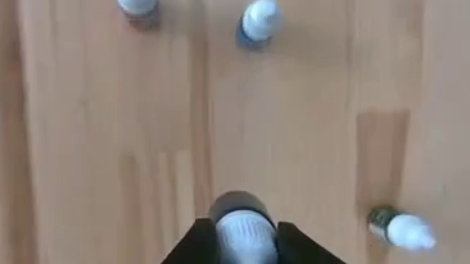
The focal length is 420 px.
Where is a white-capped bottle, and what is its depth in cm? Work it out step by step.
Location: (400, 227)
Edge pixels: (396, 245), (407, 214)
Apparent size = √((407 − 396)² + (245 − 214)²) = 33 px
Physical size ≈ 1.7 cm
Depth = focal length × physical size ÷ apparent size = 420 × 1.7 ÷ 33 = 21.6 cm
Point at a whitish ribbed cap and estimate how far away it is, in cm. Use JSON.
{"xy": [136, 0], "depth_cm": 18.1}
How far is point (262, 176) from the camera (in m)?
0.230
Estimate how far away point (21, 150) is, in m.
0.220
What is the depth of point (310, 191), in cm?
23.2
